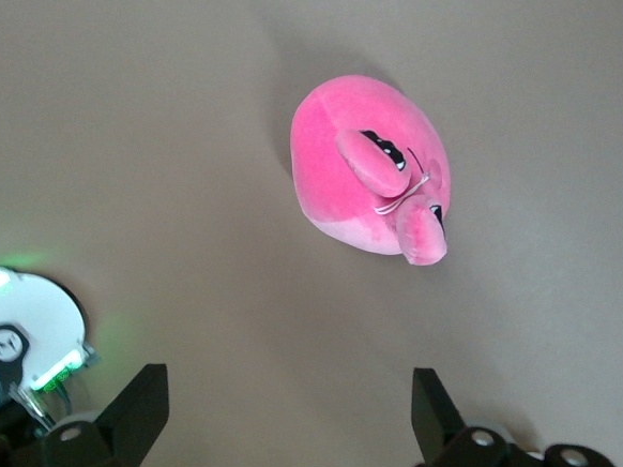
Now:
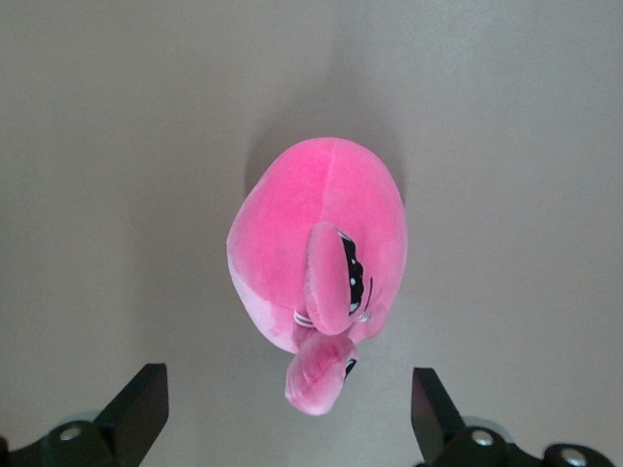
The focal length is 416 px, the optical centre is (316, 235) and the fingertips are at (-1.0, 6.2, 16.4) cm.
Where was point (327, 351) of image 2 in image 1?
[410, 210]
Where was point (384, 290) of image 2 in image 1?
[427, 151]
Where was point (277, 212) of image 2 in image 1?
[314, 158]
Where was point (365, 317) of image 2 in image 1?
[426, 177]
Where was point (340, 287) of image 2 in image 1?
[377, 155]
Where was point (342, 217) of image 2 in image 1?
[355, 124]
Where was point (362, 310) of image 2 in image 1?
[420, 173]
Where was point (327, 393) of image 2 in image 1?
[431, 234]
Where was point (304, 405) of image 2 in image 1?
[423, 254]
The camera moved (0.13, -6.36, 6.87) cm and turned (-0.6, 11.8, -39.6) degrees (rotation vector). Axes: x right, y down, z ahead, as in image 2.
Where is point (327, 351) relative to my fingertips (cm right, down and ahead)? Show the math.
Same point in image 1: (410, 210)
Lens distortion: small
Without the rotation = (410, 210) rotated by (0.6, -11.8, 39.6) degrees = (325, 243)
Disparity in y = 243 - 351 = -108 px
Pixels from centre = 243 - 235 = 8 px
Depth = (focal length * move down - pixels from centre * move ahead) / disparity = (416 * (-6.36) - 8 * 6.87) / (-108) = (-2645.76 - 54.96) / (-108) = -2700.72 / (-108) = 25.0 cm
Right of the camera = (x - centre x) * depth / focal length = (327 - 316) * 25.0 / 416 = 0.7 cm
Down from the camera = (y - centre y) * depth / focal length = (351 - 235) * 25.0 / 416 = 7.0 cm
Offset = (right, down, depth) - fingertips = (0.7, 7.0, 25.0) - (-1.0, 6.2, 16.4) = (1.7, 0.8, 8.6) cm
Would closing now pinch that exact spot? no
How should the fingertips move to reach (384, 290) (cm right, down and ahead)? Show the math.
Same point in image 1: (427, 151)
Lens distortion: small
Without the rotation = (427, 151) rotated by (0.6, -11.8, 39.6) degrees = (373, 209)
Disparity in y = 209 - 290 = -81 px
Pixels from centre = 209 - 235 = -26 px
Depth = (focal length * move down - pixels from centre * move ahead) / disparity = (416 * (-6.36) - (-26) * 6.87) / (-81) = (-2645.76 - (-178.62)) / (-81) = -2467.14 / (-81) = 30.5 cm
Right of the camera = (x - centre x) * depth / focal length = (384 - 316) * 30.5 / 416 = 5.0 cm
Down from the camera = (y - centre y) * depth / focal length = (290 - 235) * 30.5 / 416 = 4.0 cm
Offset = (right, down, depth) - fingertips = (5.0, 4.0, 30.5) - (-1.0, 6.2, 16.4) = (6.0, -2.2, 14.1) cm
Would closing now pinch that exact spot? no
